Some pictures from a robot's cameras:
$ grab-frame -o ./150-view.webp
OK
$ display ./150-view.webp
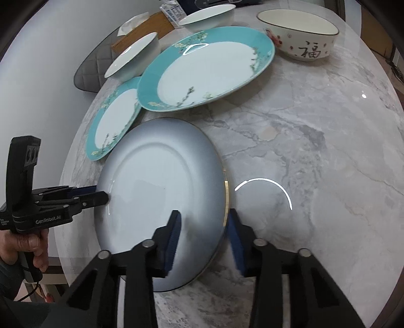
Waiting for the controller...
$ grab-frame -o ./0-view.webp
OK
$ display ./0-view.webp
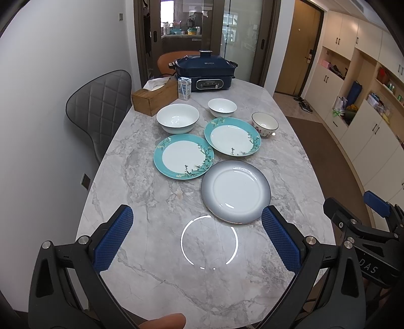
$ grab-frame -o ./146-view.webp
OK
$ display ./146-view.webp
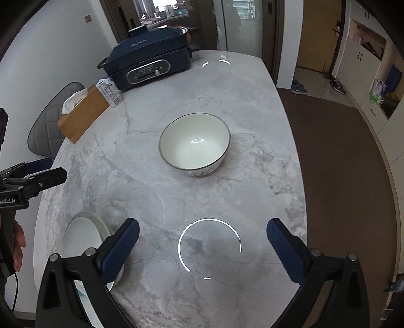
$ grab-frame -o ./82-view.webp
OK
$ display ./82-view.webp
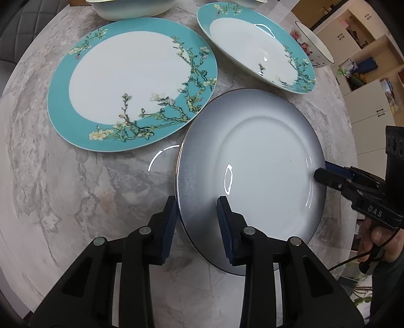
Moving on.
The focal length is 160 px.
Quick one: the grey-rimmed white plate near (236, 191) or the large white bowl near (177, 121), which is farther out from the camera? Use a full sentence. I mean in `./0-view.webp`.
Given the large white bowl near (177, 121) and the grey-rimmed white plate near (236, 191), the farther one from the lens is the large white bowl.

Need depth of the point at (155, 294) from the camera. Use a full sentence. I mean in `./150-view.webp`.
The picture puts the point at (155, 294) at a depth of 13.4 centimeters.

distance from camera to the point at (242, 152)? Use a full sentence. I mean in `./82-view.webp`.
From where the picture was taken, the point at (242, 152) is about 14.3 centimeters away.

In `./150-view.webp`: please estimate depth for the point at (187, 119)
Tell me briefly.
The depth of the point at (187, 119) is 17.9 centimeters.

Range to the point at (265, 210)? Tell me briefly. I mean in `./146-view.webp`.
The point at (265, 210) sits 23.4 centimeters from the camera.

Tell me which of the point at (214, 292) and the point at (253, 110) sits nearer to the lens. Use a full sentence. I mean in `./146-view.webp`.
Between the point at (214, 292) and the point at (253, 110), the lens is nearest to the point at (214, 292).

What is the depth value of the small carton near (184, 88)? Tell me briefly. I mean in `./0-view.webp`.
The small carton near (184, 88) sits 68.6 centimeters from the camera.

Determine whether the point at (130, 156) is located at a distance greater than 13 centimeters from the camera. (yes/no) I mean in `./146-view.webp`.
Yes

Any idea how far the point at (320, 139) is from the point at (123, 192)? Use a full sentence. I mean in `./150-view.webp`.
Taking depth into account, the point at (320, 139) and the point at (123, 192) are 22.9 centimeters apart.

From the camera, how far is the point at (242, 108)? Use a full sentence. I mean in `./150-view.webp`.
The point at (242, 108) has a depth from the camera of 15.3 centimeters.

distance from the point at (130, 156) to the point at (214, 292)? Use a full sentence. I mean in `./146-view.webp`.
The straight-line distance between the point at (130, 156) and the point at (214, 292) is 31.9 centimeters.

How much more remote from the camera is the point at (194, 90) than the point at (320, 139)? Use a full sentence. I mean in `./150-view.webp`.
The point at (194, 90) is farther from the camera than the point at (320, 139) by 7.6 centimeters.

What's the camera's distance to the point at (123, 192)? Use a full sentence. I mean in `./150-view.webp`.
The point at (123, 192) has a depth from the camera of 18.1 centimeters.

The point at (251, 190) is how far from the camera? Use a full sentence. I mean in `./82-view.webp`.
The camera sees the point at (251, 190) at a depth of 14.2 centimeters.

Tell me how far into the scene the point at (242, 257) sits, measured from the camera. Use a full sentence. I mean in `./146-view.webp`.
The camera sees the point at (242, 257) at a depth of 20.7 centimeters.

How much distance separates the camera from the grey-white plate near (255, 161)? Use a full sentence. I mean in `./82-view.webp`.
The range from the camera to the grey-white plate near (255, 161) is 14.7 centimeters.

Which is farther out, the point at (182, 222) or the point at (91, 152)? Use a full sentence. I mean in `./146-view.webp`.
Between the point at (182, 222) and the point at (91, 152), the one lying at greater depth is the point at (91, 152).

